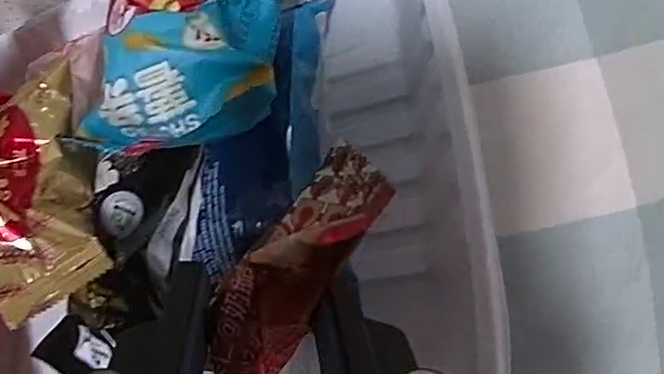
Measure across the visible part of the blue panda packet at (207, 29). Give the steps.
Real size ≈ 4.9 cm
Endpoints: (108, 10), (278, 44)
Apparent size = sqrt((278 - 108)^2 + (44 - 10)^2) = 173 px
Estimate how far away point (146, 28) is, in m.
0.15
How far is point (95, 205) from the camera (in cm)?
17.4
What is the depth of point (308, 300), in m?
0.11
